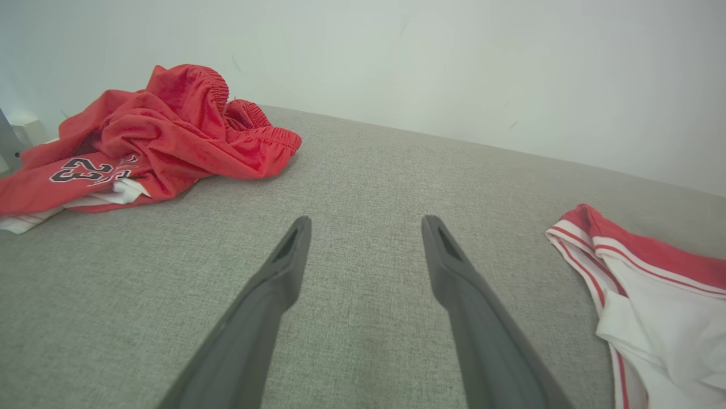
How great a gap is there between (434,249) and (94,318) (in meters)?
0.194

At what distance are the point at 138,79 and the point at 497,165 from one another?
737 millimetres

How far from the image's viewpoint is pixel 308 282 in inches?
7.18

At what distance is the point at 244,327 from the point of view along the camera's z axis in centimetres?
6.5

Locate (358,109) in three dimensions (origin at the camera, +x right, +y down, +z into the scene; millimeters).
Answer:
(-11, -228, 579)

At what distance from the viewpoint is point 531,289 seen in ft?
0.658

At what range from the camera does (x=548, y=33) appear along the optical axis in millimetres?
475

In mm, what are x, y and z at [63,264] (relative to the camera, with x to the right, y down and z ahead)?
(-198, 31, 171)

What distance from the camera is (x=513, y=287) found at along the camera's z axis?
0.655 feet

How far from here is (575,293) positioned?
0.203 meters

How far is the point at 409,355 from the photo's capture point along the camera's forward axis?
0.159m

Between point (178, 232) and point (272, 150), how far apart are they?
100mm

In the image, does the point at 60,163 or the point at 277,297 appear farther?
the point at 60,163

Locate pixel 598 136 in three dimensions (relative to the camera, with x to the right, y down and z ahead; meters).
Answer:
(0.502, -0.172, 0.567)

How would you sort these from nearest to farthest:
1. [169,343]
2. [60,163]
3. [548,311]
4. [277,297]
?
[277,297] → [169,343] → [548,311] → [60,163]

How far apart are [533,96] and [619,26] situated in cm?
17.2

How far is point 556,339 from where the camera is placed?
175mm

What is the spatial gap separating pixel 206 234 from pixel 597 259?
1.030 ft

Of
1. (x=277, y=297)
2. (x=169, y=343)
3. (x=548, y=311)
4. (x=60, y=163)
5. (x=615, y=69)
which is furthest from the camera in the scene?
(x=615, y=69)

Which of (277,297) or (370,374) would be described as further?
(370,374)

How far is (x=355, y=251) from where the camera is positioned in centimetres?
20.5

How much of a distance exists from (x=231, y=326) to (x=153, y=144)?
0.199 meters

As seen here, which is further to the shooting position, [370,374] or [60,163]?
[60,163]
